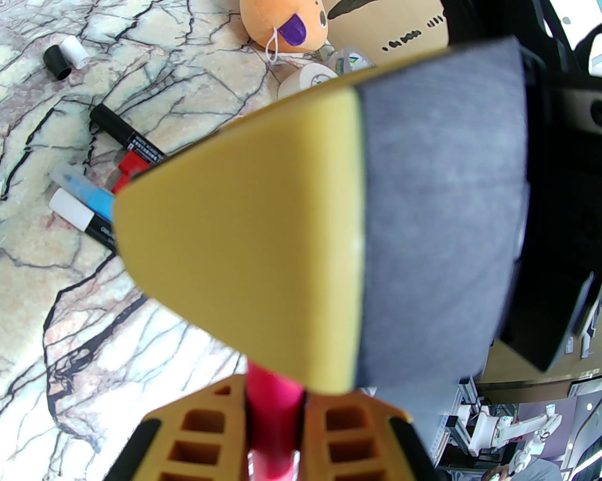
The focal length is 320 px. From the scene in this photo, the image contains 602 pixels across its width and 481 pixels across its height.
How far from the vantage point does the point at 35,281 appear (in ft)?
0.50

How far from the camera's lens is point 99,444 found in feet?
0.50

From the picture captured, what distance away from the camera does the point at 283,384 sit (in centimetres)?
6.3

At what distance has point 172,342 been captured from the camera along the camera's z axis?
0.21m

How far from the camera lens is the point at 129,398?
177 mm

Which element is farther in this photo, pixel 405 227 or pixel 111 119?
pixel 111 119

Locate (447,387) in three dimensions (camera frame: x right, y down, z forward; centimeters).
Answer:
(37.0, 33.3, 52.1)

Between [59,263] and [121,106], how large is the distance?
13.0 centimetres

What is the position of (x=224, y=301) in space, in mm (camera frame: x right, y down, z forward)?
(-6, 9, 37)

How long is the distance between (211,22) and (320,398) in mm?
362

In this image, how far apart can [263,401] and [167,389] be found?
0.561 ft

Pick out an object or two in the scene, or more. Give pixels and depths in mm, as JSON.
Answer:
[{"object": "pink pen", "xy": [273, 414], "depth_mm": 65}]

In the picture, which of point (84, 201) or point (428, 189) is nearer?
point (428, 189)

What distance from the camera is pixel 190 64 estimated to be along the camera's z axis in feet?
0.86

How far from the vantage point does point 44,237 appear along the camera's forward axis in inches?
6.42

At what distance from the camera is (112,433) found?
0.526 ft

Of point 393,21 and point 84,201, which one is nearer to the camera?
point 84,201

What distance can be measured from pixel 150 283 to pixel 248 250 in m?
0.02
